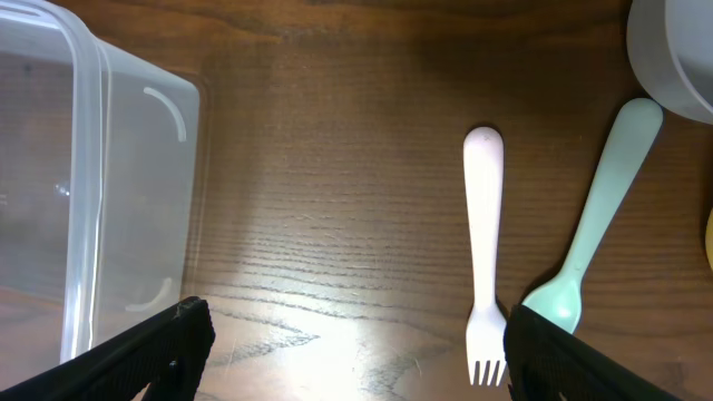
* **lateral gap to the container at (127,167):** Left: 12 centimeters
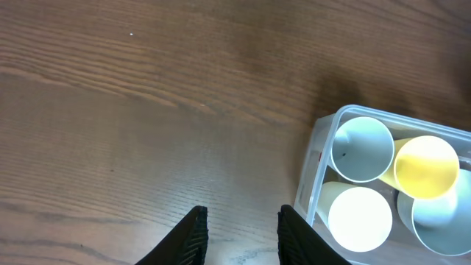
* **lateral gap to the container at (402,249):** Right: 26 centimeters
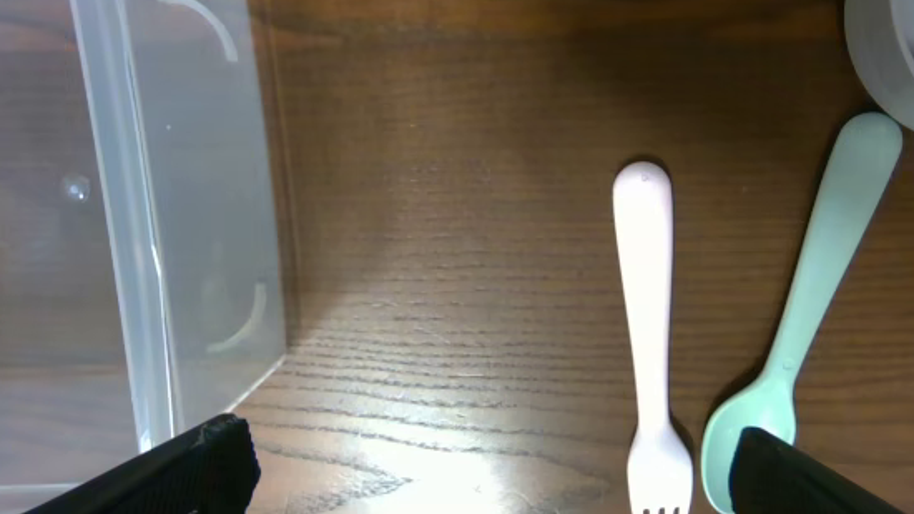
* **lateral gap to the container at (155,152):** Left: 14 centimeters
